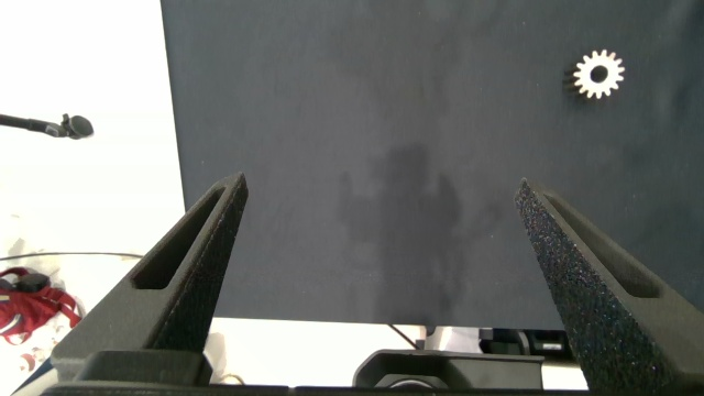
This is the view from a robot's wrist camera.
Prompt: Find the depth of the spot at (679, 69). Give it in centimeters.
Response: 33.8 cm, roughly.

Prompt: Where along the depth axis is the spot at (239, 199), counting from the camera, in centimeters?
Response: Estimated at 11.9 cm.

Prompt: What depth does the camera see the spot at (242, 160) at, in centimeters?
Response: It's roughly 41.3 cm from the lens.

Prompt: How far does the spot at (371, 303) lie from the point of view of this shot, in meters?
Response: Estimated at 0.418 m.

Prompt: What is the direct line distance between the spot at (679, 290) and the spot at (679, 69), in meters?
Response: Just about 0.223 m.

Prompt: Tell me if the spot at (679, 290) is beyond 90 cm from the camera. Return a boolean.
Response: False

